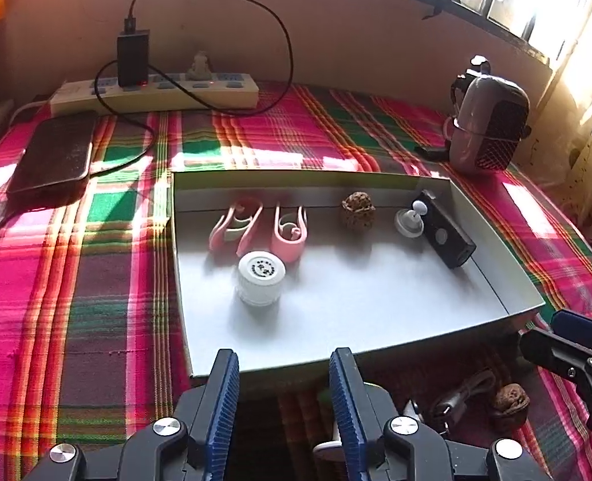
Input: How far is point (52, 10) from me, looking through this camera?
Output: Maybe 0.33 m.
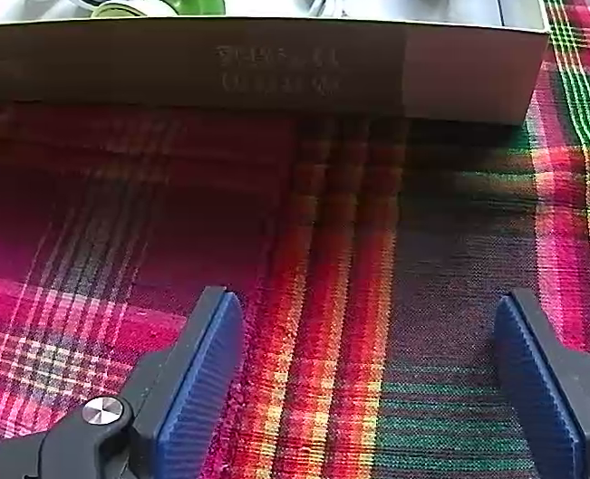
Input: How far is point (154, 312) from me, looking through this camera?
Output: Maybe 0.13 m.
